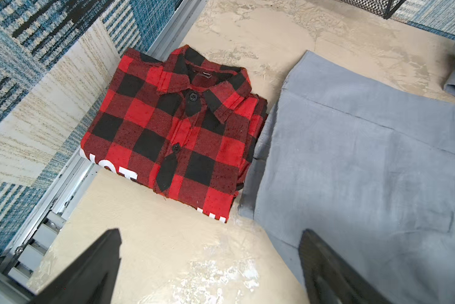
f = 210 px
Any idea how wide the red-and-black plaid shirt near (174, 130) is?
Answer: 0.258 m
